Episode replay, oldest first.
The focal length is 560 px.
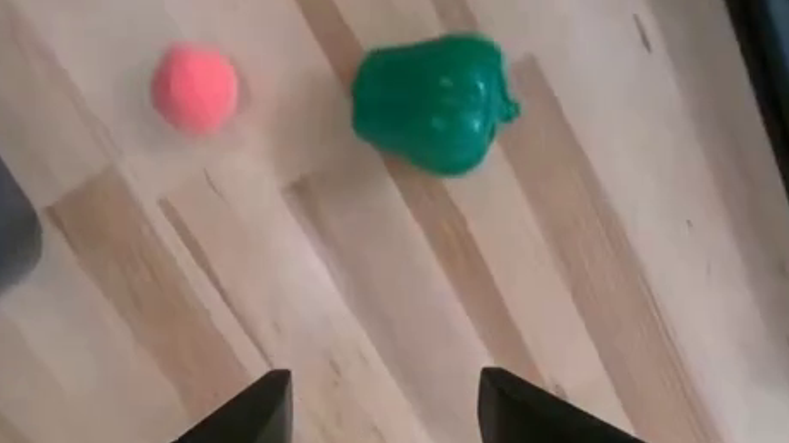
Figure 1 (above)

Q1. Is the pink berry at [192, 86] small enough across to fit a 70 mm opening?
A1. Yes

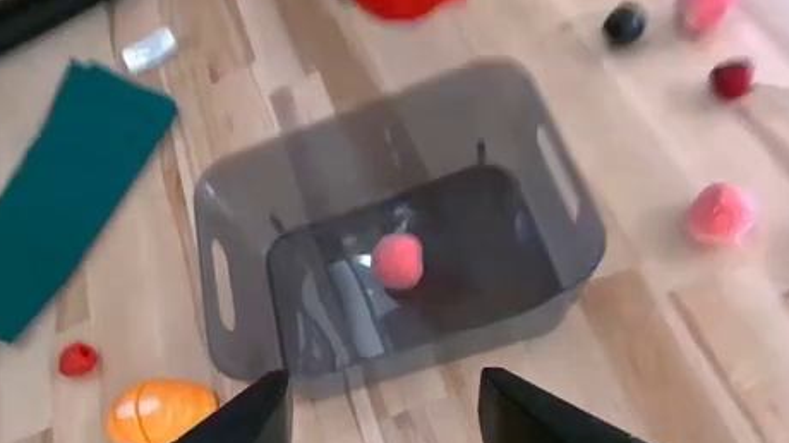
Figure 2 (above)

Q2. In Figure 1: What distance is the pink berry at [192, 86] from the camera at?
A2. 198 mm

